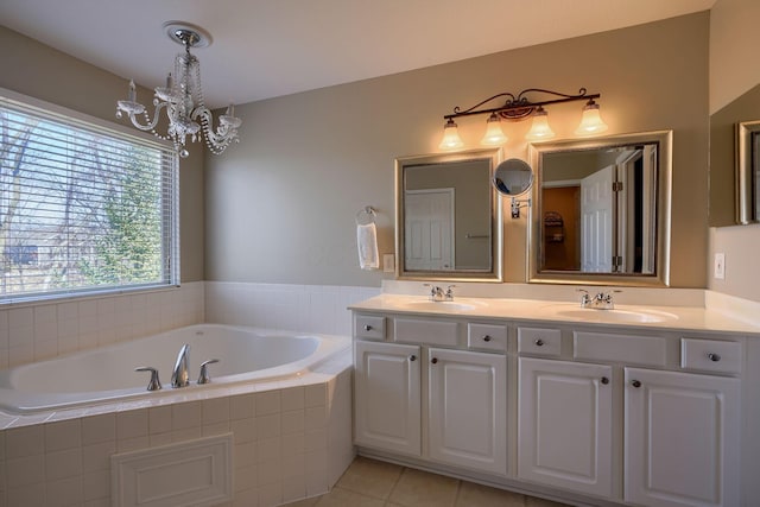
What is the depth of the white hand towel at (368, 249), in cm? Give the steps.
Endpoints: (365, 224), (370, 270)
Physical size ≈ 31.3 cm
Size in the image = √((370 − 365)² + (270 − 224)²) = 46 px
Focal length ≈ 350 px
Depth = focal length × physical size / size in the image = 350 × 31.3 / 46 = 238.2 cm
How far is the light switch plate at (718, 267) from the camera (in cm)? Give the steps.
Endpoints: (719, 253), (719, 279)
Physical size ≈ 12.9 cm
Size in the image = 279 − 253 = 26 px
Depth = focal length × physical size / size in the image = 350 × 12.9 / 26 = 173.7 cm
